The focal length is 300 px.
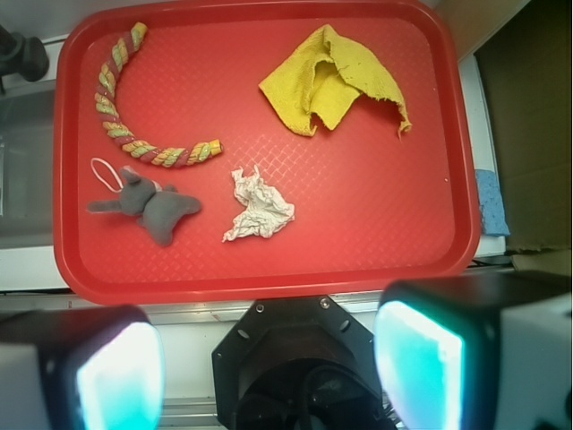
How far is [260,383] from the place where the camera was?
0.204 m

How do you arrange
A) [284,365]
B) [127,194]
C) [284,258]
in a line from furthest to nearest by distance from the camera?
[284,258] → [127,194] → [284,365]

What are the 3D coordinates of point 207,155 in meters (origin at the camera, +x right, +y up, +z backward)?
(-0.060, 0.059, -0.274)

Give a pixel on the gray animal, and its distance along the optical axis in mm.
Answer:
(149, 205), 252 mm

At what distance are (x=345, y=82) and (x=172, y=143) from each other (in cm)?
17.5

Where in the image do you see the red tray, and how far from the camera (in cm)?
(376,241), 28.4 cm

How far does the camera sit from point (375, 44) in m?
0.300

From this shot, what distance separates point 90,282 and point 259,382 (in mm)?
186

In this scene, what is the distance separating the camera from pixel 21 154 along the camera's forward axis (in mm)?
304

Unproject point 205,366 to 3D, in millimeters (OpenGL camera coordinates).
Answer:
(-65, -143, -281)

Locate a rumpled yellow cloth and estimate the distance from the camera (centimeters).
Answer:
(336,81), 27.2 centimeters

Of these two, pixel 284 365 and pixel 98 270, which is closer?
pixel 284 365

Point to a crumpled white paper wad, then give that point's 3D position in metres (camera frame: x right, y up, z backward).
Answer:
(257, 207), at (-0.013, 0.011, -0.265)

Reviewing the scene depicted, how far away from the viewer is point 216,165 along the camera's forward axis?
0.936ft

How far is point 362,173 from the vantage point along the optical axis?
0.945ft

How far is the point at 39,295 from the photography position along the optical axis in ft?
0.929

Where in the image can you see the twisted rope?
[111, 123]

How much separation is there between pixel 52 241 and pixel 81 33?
0.712 ft

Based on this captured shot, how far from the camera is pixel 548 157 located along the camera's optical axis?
0.239m

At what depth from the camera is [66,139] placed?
27.9 centimetres

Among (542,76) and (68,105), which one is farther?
(68,105)

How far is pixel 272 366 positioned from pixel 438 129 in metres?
0.274
